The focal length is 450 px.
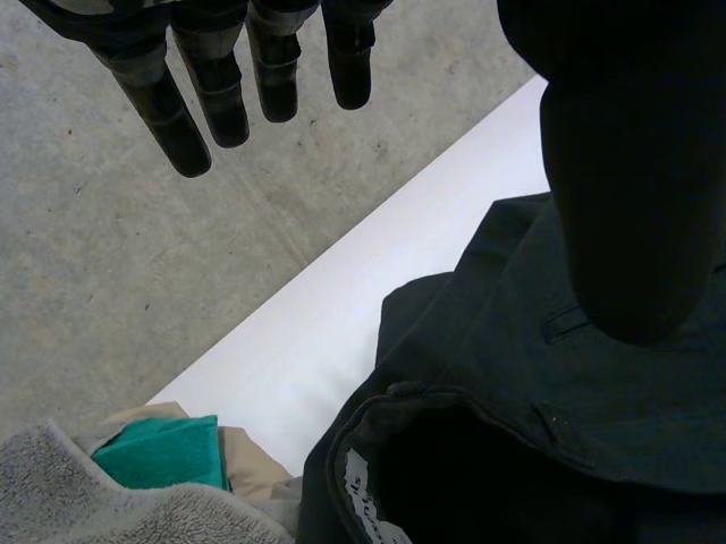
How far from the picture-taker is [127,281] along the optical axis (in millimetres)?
573

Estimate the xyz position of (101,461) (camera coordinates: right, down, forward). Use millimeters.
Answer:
(-191, 136, 321)

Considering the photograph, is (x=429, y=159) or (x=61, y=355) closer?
(x=61, y=355)

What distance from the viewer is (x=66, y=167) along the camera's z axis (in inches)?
20.66

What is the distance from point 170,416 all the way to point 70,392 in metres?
0.253

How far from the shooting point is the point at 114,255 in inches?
22.11

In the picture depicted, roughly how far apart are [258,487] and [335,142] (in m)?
0.515

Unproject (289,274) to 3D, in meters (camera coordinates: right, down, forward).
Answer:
(-0.112, -0.001, 0.676)

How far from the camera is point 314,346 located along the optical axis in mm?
486

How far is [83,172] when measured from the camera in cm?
53.4

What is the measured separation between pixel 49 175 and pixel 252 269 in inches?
10.55

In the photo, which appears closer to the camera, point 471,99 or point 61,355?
point 61,355

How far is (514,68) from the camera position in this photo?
0.839m

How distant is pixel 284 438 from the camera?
38.9cm

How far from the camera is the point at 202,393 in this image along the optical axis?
51.1 cm

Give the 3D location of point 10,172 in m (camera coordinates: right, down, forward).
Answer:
(-0.401, -0.117, 0.500)

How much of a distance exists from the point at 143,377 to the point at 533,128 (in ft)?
2.254

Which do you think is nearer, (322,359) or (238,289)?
(322,359)

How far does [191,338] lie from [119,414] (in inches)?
7.84

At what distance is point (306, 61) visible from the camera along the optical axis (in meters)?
0.646

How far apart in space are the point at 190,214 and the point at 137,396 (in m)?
0.255
